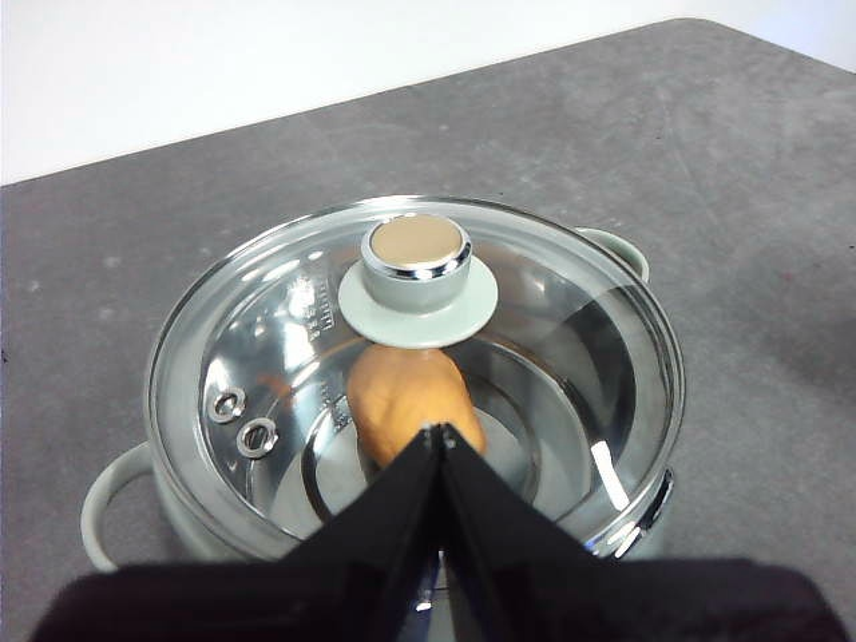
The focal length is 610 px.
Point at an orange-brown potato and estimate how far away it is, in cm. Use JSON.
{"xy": [403, 391], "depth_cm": 29.8}
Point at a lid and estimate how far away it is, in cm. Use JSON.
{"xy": [571, 371], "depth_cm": 36.0}
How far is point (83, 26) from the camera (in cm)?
59.4
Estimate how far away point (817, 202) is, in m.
0.60
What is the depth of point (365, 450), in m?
0.33
